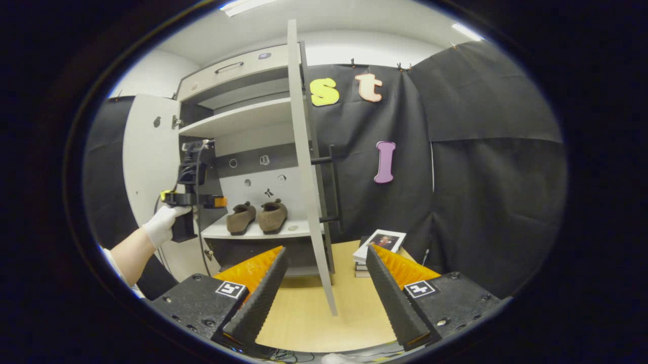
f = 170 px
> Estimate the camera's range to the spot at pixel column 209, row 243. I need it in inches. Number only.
19.3
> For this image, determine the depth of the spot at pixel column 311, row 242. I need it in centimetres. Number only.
72.2
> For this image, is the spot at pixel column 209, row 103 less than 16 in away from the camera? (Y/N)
N.
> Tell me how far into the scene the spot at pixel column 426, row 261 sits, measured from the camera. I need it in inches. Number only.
43.2
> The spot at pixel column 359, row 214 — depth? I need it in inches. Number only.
42.1
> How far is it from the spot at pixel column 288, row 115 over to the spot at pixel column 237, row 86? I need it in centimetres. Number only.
26.2
